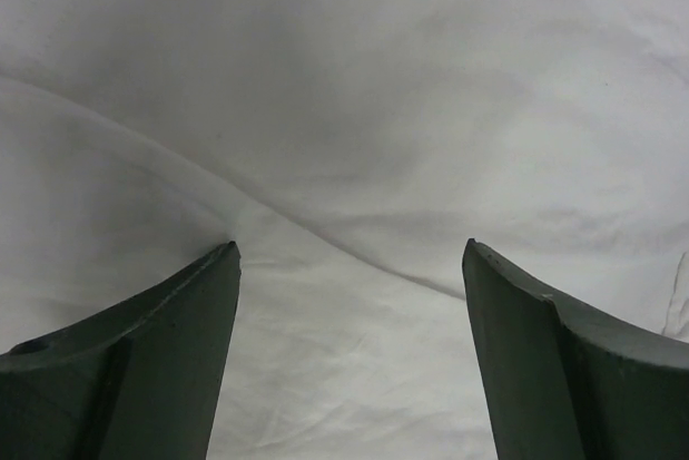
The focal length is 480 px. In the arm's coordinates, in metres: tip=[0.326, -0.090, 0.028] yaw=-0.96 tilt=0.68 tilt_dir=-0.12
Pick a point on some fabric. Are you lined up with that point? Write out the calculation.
Fabric: pixel (528, 87)
Where the gripper would land if lowered vertically: (323, 228)
Gap right in the image ≈ 0.087 m
Gap up in the image ≈ 0.041 m
Image right, in the arm's axes = (cos(yaw), sin(yaw)) = (cos(-0.96), sin(-0.96)) = (0.574, -0.819)
Image up, in the arm's axes = (-sin(yaw), cos(yaw)) = (0.819, 0.574)
Move = gap right × image right + gap up × image up = 0.087 × (0.574, -0.819) + 0.041 × (0.819, 0.574) = (0.084, -0.048) m
Goal = tip + move = (0.326, -0.090) + (0.084, -0.048) = (0.410, -0.138) m
Length of the move = √(0.084² + (-0.048)²) = 0.097 m
Lined up (within 0.02 m)? 0.097 ≥ 0.02, so no
